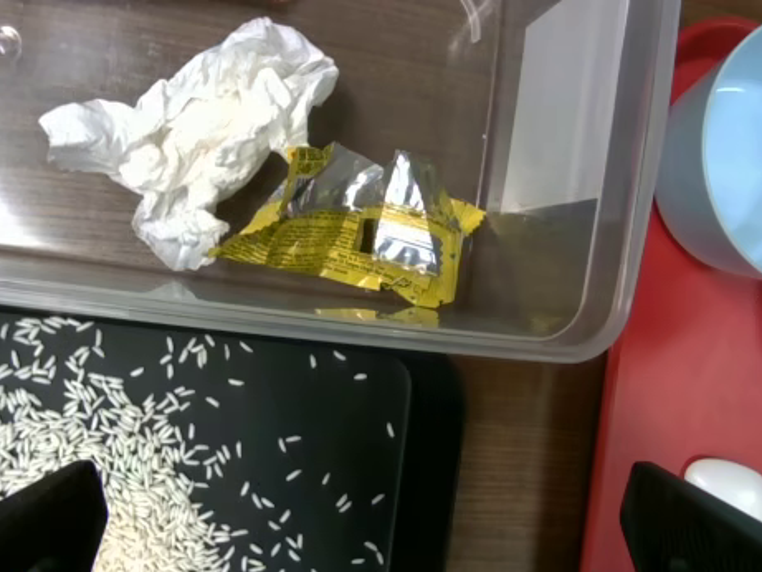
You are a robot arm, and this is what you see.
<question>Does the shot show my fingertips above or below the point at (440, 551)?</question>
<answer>Above.</answer>
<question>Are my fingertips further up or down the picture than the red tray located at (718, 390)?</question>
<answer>Down.</answer>
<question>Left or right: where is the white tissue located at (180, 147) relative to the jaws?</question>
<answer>Left.</answer>
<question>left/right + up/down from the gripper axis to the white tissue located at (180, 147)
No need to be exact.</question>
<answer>7 centimetres to the left / 4 centimetres up.</answer>
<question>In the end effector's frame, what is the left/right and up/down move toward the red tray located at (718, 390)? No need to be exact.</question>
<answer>18 centimetres to the right / 9 centimetres down.</answer>
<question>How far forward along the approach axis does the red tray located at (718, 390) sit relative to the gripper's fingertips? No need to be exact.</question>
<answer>Approx. 16 centimetres.</answer>
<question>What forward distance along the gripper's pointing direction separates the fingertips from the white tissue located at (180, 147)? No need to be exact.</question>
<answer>Approx. 13 centimetres.</answer>
